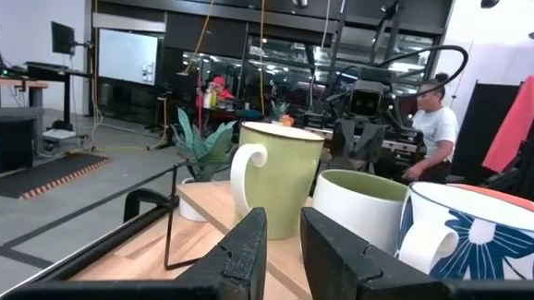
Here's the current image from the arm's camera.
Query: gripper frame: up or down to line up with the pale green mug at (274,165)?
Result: down
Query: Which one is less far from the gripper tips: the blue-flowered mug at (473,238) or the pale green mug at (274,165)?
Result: the blue-flowered mug
